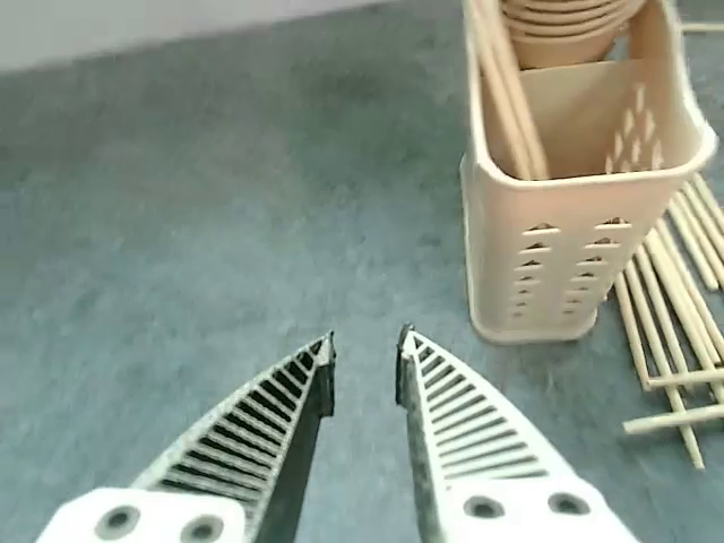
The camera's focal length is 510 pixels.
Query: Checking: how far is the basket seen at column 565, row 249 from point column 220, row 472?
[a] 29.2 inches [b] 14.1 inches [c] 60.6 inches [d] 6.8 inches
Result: d
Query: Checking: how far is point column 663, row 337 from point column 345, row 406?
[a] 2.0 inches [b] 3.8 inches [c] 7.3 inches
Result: c
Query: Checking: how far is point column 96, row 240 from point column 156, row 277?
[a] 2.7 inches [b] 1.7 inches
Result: a
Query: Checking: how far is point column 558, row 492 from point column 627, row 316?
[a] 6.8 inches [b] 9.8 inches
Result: b
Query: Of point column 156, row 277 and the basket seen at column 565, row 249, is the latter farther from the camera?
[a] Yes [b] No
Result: b
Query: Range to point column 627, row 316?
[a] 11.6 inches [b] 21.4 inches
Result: a
